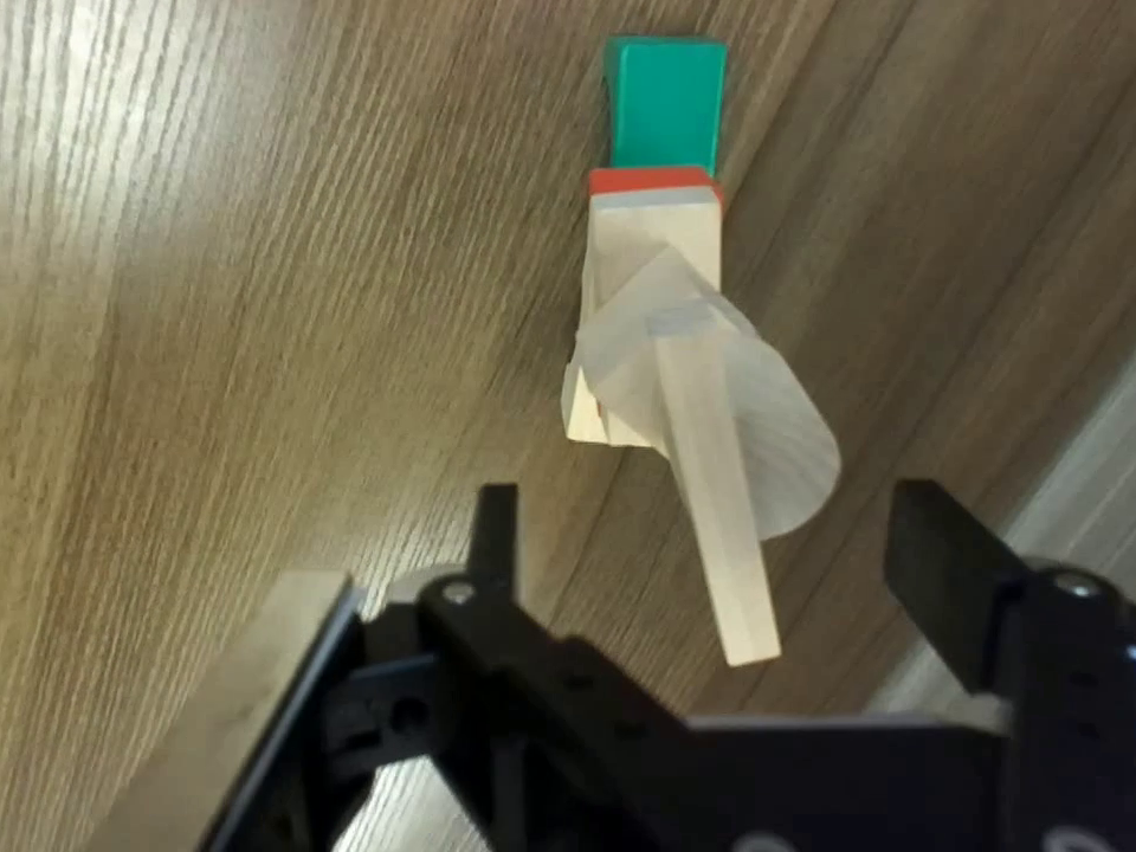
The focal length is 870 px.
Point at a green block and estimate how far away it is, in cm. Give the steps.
Pixel: (663, 72)
Endpoints: (609, 98), (720, 108)
Size in the image = √((720 - 609)² + (108 - 98)²) = 111 px
Real size ≈ 3.1 cm
Distance from the camera = focal length · real size / size in the image = 870 · 3.1 / 111 = 24.3 cm
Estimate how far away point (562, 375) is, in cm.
30.9
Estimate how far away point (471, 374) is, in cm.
30.6
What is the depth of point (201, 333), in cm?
29.0
